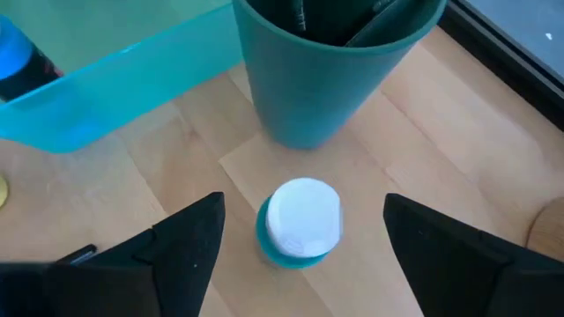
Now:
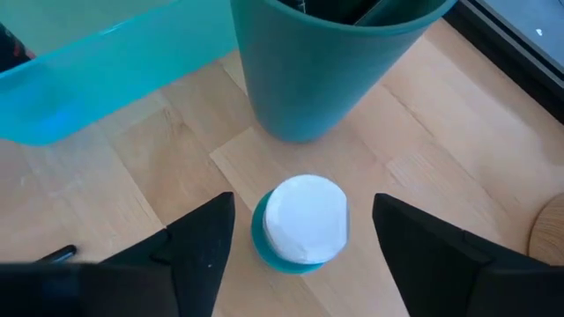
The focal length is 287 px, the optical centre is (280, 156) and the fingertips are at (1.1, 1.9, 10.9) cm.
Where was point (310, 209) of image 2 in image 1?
[307, 207]
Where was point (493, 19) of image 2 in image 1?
[488, 29]
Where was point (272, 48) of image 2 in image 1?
[276, 67]
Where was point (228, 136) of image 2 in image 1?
[237, 143]
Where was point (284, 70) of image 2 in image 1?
[286, 85]
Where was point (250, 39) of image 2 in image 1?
[256, 57]
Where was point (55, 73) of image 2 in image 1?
[80, 88]
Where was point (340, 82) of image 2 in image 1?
[337, 94]
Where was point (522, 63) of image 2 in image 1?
[519, 72]
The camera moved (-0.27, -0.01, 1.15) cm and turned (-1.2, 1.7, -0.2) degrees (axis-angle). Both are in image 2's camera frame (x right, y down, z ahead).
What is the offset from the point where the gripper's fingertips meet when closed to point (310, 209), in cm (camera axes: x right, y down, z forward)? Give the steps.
Match in image 1: (307, 207)
Lens distortion: small
Corrected for the turn = (307, 207) rotated by (1.2, -1.7, 0.2) degrees = (298, 201)
Shift in x = 298 - 310 = -12 px
Pixels from centre = 298 - 280 = 18 px
Depth = (focal length × move right - pixels from centre × move ahead) / shift = (287 × (-0.27) - 18 × 1.15) / (-12) = (-77.49 - 20.7) / (-12) = -98.19 / (-12) = 8.2 cm
Right of the camera = (x - centre x) × depth / focal length = (310 - 280) × 8.2 / 287 = 0.9 cm
Down from the camera = (y - centre y) × depth / focal length = (209 - 156) × 8.2 / 287 = 1.5 cm
From the fingertips = (right, down, depth) - fingertips = (0.9, 1.5, 8.2) - (1.1, 1.9, 10.9) = (-0.2, -0.4, -2.7) cm
Would the fingertips close on that exact spot? maybe
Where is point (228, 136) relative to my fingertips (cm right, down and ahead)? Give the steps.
Match in image 1: (237, 143)
Lens distortion: small
Corrected for the turn = (237, 143) rotated by (1.2, -1.7, 0.2) degrees = (228, 137)
Shift in y = 137 - 136 = 1 px, too small to triangulate
Depth by eye ≈ 19.7 cm
Right of the camera = (x - centre x) × depth / focal length = (228 - 280) × 19.7 / 287 = -3.6 cm
Down from the camera = (y - centre y) × depth / focal length = (136 - 156) × 19.7 / 287 = -1.4 cm
From the fingertips = (right, down, depth) - fingertips = (-3.6, -1.4, 19.7) - (1.1, 1.9, 10.9) = (-4.7, -3.3, 8.8) cm
Would the fingertips close on that exact spot? no
